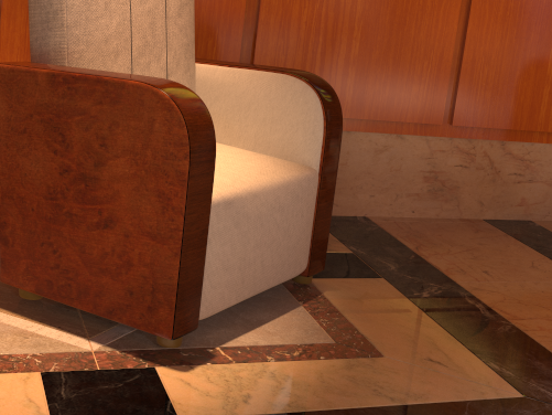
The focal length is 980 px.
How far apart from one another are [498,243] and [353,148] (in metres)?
0.63

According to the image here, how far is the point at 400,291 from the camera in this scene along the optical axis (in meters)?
2.84

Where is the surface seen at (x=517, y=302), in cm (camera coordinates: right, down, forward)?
(71, 28, 285)

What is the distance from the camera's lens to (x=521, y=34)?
3577 mm

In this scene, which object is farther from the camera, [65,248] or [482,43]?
[482,43]

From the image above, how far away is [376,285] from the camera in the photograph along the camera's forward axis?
2872 mm

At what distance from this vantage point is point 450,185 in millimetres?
3705

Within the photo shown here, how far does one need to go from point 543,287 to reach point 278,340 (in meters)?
1.05

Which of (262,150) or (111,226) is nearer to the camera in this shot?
(111,226)

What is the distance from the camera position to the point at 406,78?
11.4ft

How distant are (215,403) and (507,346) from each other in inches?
34.1

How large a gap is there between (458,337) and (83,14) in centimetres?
124

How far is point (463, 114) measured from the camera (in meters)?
3.59

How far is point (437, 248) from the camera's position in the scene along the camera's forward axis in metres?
3.32

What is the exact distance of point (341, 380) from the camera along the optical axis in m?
2.21

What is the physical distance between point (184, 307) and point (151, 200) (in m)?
0.25

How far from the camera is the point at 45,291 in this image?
2377mm

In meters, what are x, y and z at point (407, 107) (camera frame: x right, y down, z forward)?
(0.48, -0.36, 3.52)

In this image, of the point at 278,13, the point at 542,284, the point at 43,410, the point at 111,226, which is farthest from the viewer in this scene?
the point at 278,13

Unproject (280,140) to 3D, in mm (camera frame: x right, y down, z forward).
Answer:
(13, -184, 2699)

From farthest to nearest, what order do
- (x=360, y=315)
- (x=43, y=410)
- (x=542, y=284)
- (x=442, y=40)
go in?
(x=442, y=40) → (x=542, y=284) → (x=360, y=315) → (x=43, y=410)

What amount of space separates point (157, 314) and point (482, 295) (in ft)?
3.63

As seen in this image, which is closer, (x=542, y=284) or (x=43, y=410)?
(x=43, y=410)
